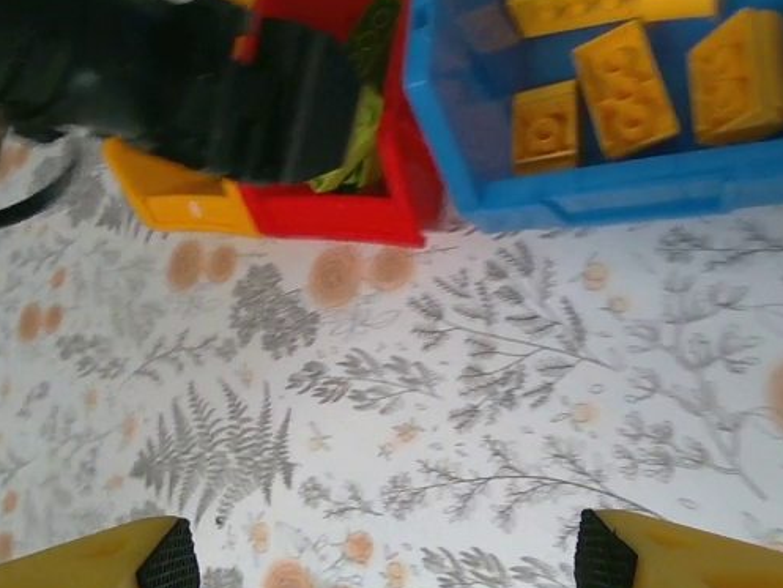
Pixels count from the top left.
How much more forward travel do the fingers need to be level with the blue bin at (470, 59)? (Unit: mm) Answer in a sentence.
The approach depth from the fingertips to the blue bin at (470, 59) is about 232 mm.
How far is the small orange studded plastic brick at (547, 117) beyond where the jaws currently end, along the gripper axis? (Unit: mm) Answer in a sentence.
Along the gripper's pointing direction, the small orange studded plastic brick at (547, 117) lies ahead of the fingertips by 250 mm.
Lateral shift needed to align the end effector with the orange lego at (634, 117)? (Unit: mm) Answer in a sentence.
Laterally, the orange lego at (634, 117) lies away from the gripper tips by 120 mm to the right.
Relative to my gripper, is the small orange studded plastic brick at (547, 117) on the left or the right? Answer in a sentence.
The small orange studded plastic brick at (547, 117) lies to the gripper's right.
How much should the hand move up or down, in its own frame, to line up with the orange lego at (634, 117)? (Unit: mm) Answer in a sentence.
For the arm to point straight at the orange lego at (634, 117), its up/down shift in the end effector's frame is 31 mm up.
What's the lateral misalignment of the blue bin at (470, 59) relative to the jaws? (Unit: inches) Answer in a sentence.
To be in line with the blue bin at (470, 59), the fingertips should slide 1.7 in to the right.
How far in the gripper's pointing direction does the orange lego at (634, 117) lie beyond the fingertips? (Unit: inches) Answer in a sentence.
The axial distance from the jaws to the orange lego at (634, 117) is 8.9 in.
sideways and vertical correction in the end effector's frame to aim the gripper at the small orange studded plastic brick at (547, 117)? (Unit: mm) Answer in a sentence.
Aligning the claw with the small orange studded plastic brick at (547, 117) in the gripper's frame takes 86 mm to the right and 27 mm up.
